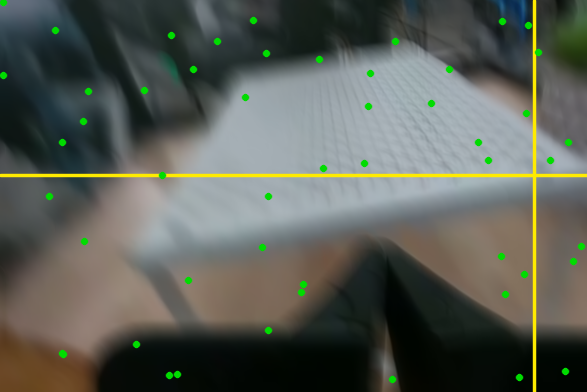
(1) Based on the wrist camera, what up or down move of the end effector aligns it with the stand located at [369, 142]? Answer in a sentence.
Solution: The up/down offset of the stand located at [369, 142] from the tool axis, in the tool frame, is 10 millimeters up.
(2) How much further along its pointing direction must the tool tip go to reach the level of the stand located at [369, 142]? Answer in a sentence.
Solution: Depth-wise, along the approach, the stand located at [369, 142] lies in front of the fingers by 124 millimeters.
